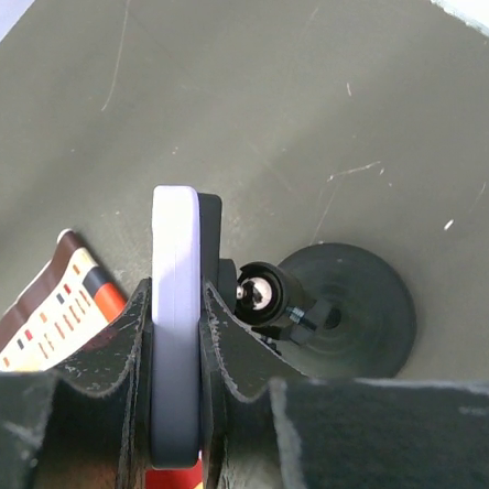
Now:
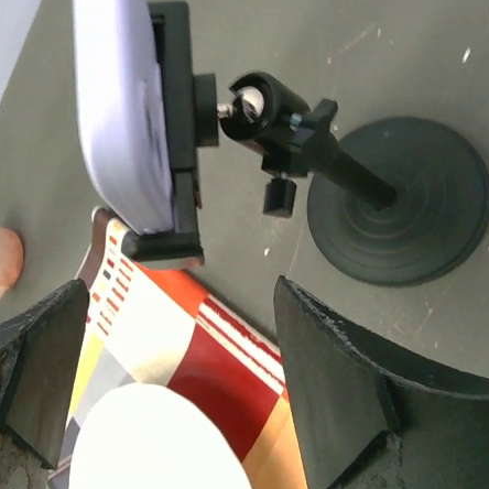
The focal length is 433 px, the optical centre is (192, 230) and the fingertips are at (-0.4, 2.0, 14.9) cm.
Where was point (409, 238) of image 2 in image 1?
[346, 357]
